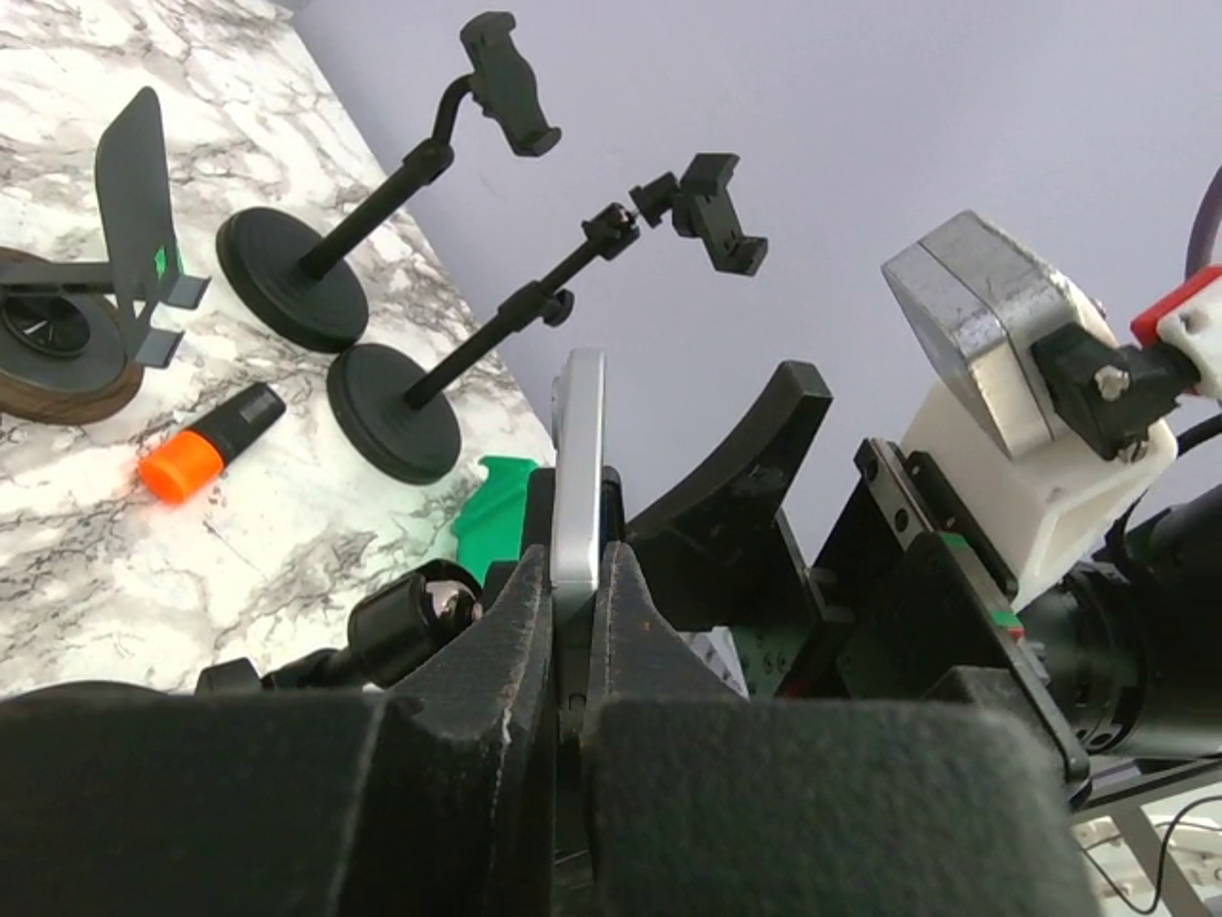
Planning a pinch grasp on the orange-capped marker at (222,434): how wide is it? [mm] 27 mm.
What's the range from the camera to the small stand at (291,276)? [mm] 501 mm.
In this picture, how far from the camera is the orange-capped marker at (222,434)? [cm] 38.8 cm.
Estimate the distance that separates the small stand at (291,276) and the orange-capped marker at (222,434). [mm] 159 mm.
